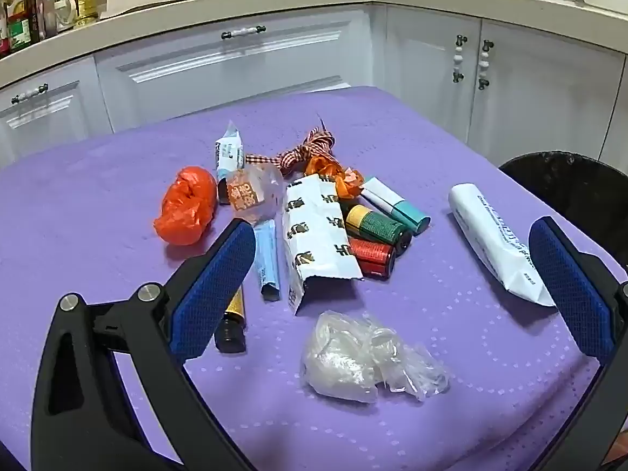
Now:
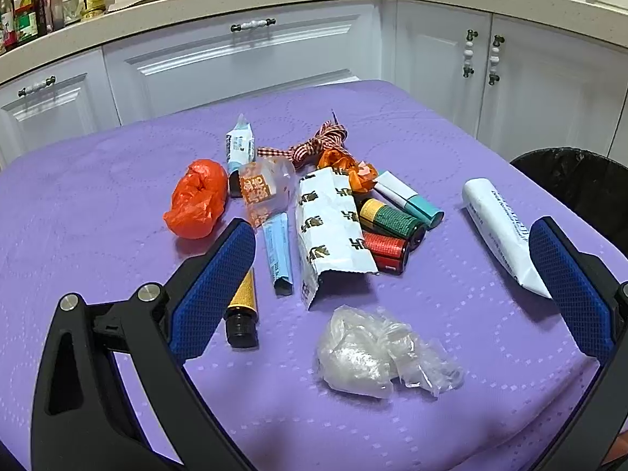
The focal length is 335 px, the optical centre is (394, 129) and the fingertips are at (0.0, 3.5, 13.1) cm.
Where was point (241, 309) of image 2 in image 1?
[229, 315]
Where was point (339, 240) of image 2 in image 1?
[324, 246]
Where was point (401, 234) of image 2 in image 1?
[387, 240]
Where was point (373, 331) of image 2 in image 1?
[358, 336]
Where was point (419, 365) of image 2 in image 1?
[403, 370]
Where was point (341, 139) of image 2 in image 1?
[328, 146]
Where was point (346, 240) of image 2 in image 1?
[331, 246]
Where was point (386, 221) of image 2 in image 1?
[372, 227]
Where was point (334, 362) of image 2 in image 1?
[318, 367]
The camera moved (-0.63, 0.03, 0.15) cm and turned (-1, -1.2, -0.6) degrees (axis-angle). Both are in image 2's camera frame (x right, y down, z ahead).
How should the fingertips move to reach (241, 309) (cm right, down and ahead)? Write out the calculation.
In image 1: (229, 315)
Lens distortion: too large to triangulate
Estimated depth ≈ 17.2 cm
Right of the camera ≈ -9.6 cm
Down from the camera ≈ 11.3 cm
From the fingertips = (right, down, depth) - fingertips = (-9.6, 11.3, 17.2) - (0.0, 3.5, 13.1) = (-9.6, 7.8, 4.1) cm
Between the fingers? no
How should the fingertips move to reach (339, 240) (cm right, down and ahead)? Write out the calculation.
In image 1: (324, 246)
Lens distortion: small
Corrected for the turn = (324, 246) rotated by (1, 1.2, 0.6) degrees = (331, 238)
Disparity in x = 331 - 339 = -8 px, too small to triangulate
Estimated depth ≈ 20.8 cm
Right of the camera ≈ -3.6 cm
Down from the camera ≈ 7.3 cm
From the fingertips = (right, down, depth) - fingertips = (-3.6, 7.3, 20.8) - (0.0, 3.5, 13.1) = (-3.6, 3.8, 7.7) cm
Between the fingers? no
